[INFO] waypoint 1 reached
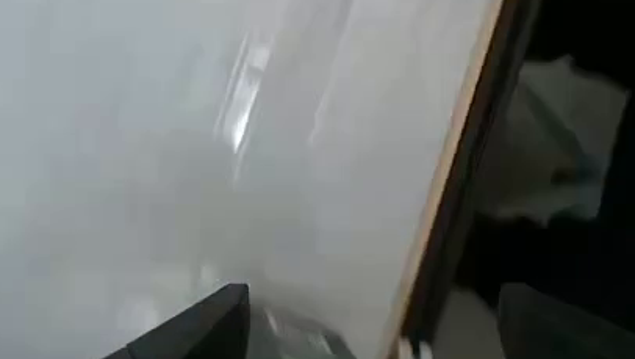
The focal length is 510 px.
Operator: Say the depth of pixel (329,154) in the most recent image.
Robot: 23 cm
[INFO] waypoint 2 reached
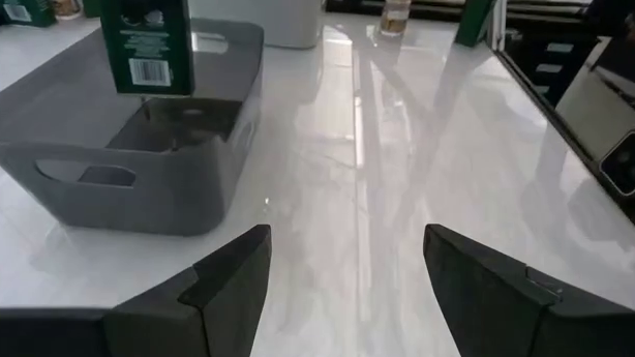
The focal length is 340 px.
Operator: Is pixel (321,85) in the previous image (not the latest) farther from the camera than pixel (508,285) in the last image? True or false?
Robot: True
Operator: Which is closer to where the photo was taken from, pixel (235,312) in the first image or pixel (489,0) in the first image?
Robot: Pixel (235,312) in the first image
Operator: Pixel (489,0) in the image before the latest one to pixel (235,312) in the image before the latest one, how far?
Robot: 22 cm
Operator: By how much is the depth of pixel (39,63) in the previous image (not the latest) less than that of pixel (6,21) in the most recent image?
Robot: 27 cm
